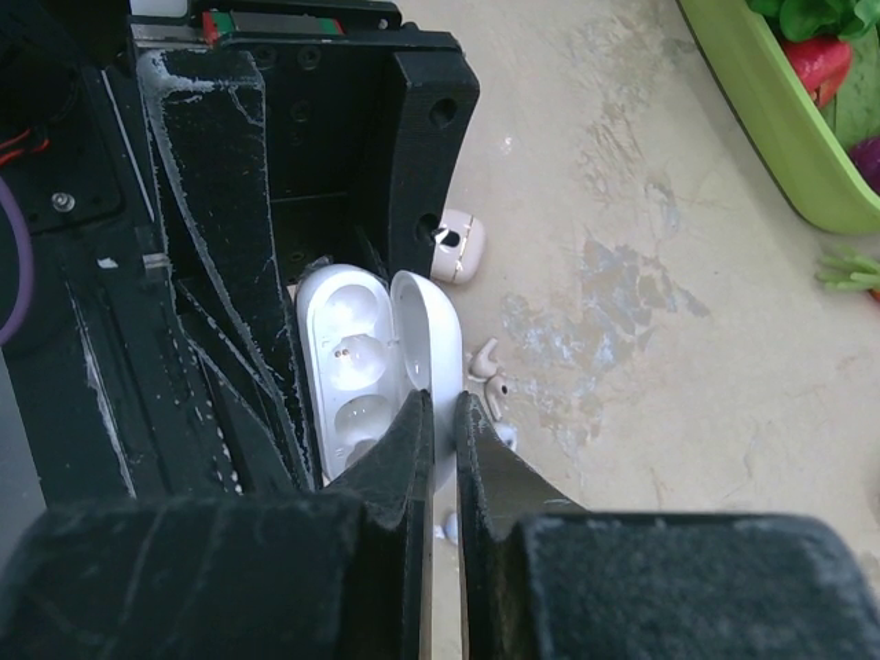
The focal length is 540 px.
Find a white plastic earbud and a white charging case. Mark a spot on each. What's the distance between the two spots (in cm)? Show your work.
White plastic earbud: at (497, 385), depth ~ 38.4 cm
White charging case: at (377, 347), depth ~ 15.4 cm
Difference in the image plane ~ 6.2 cm
Depth difference = 38.4 - 15.4 = 23.0 cm
Straight-line distance = sqrt(difference in the image plane**2 + depth difference**2) = sqrt(6.2**2 + 23.0**2) = 23.8 cm
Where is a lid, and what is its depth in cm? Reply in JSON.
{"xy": [426, 319], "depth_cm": 14.1}
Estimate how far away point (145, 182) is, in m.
0.38
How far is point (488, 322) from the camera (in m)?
0.41
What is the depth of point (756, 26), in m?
0.40
